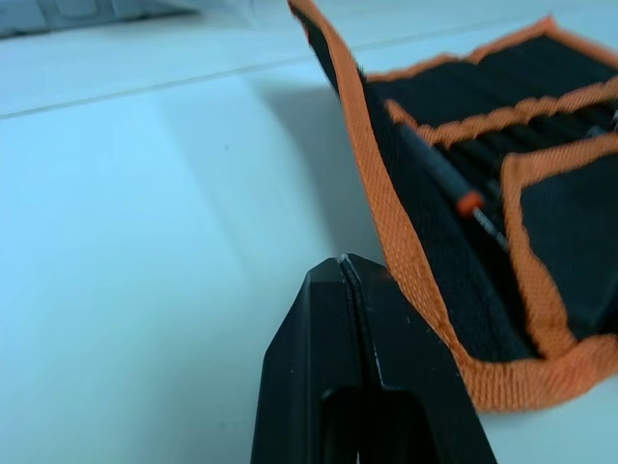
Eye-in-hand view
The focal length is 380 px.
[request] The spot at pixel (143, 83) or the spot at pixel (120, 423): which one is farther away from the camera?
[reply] the spot at pixel (143, 83)
